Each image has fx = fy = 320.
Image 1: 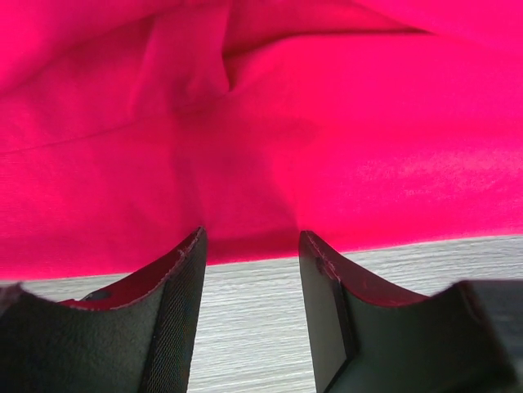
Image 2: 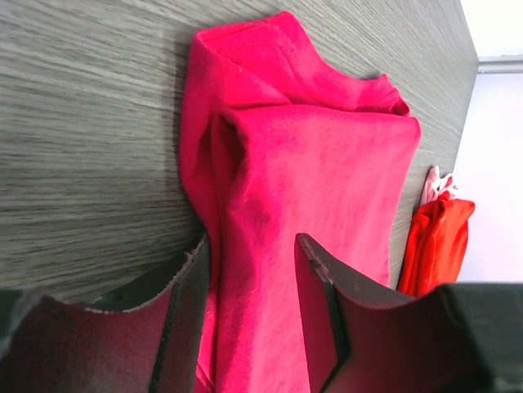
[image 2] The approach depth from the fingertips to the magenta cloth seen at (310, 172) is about 3.8 centimeters.
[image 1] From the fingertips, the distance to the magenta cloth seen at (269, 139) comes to 4.6 centimeters.
